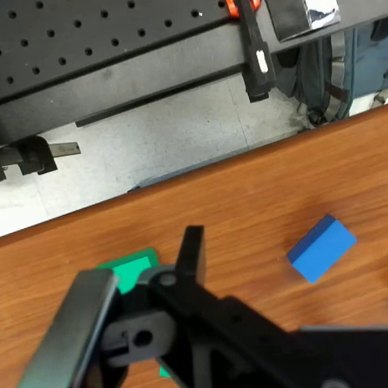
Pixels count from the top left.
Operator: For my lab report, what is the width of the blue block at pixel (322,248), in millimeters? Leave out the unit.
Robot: 38
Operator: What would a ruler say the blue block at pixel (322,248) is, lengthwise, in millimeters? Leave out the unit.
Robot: 60
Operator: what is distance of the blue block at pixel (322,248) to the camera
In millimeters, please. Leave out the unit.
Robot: 364
